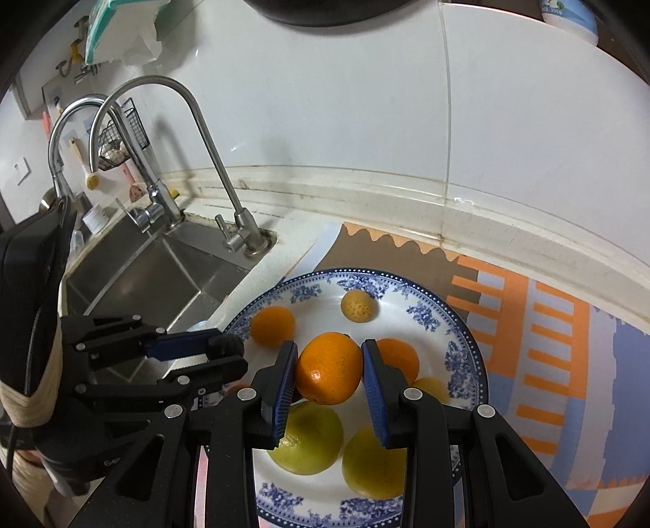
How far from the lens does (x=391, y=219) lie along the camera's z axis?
27.4 centimetres

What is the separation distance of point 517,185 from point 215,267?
41.0cm

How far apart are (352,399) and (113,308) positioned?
52.9 centimetres

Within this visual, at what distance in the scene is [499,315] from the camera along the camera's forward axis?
0.590ft

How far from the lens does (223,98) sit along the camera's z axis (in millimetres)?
263

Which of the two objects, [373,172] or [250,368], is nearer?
[250,368]

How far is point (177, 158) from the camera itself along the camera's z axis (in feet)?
1.428

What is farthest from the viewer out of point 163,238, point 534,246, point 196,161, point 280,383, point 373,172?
point 163,238

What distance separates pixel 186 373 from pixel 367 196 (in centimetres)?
24.5

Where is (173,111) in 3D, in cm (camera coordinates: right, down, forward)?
(-29.3, -31.7, 32.5)

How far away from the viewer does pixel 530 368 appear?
0.142 m

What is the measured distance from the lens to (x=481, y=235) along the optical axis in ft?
0.723

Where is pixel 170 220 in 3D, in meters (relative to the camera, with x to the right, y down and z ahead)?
(-0.329, -0.124, 0.436)

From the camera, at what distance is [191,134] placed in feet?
1.160

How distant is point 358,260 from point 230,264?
0.178 meters

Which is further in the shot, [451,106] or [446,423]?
[451,106]

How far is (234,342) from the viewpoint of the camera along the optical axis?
0.503ft
